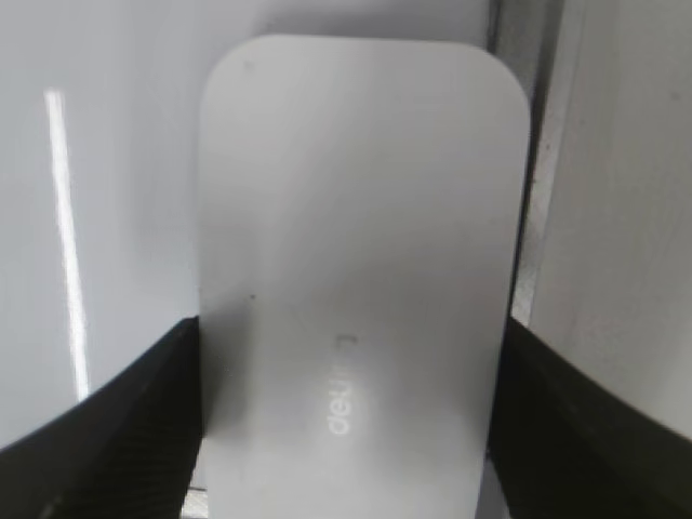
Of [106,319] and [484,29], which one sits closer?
[484,29]

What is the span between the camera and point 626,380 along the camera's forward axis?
0.140m

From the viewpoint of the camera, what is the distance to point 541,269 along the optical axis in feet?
0.441

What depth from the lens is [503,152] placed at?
94mm

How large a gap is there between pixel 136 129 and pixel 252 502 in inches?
3.58

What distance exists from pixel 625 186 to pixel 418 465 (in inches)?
3.15

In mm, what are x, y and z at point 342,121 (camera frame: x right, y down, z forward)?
(-1, -21, 94)

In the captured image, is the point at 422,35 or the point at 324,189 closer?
the point at 324,189

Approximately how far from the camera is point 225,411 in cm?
10.8

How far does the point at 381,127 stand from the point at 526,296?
67 millimetres

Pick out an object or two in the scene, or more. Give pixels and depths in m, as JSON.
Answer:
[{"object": "eraser", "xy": [353, 292], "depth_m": 0.100}]

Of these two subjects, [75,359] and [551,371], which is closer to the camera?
[551,371]

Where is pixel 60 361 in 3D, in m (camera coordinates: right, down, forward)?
(-0.083, 0.035, 0.154)

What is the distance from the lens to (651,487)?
0.061 metres

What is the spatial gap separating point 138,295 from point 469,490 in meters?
0.096

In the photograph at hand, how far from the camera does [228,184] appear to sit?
97 mm

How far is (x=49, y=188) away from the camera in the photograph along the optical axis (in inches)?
5.48

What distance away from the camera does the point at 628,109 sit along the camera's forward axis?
0.401ft
